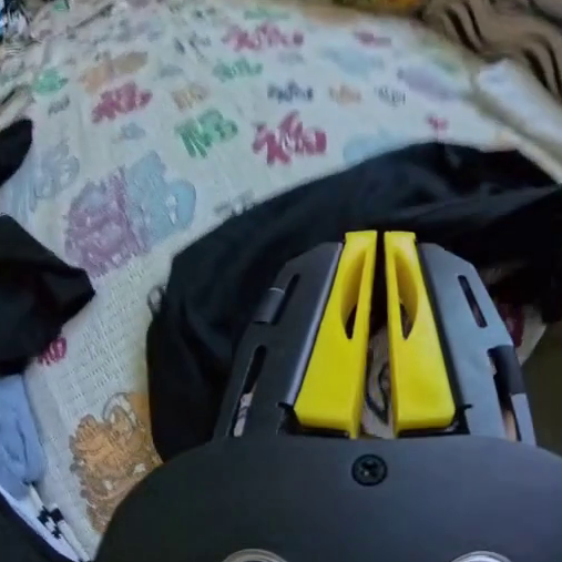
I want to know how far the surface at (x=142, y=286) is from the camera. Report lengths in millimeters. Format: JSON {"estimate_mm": 377}
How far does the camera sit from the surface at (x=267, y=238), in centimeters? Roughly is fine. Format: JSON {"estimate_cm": 36}
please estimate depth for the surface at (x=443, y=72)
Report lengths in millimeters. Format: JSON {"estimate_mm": 616}
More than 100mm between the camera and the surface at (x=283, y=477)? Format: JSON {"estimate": false}
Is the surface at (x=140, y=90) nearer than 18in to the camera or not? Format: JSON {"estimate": false}
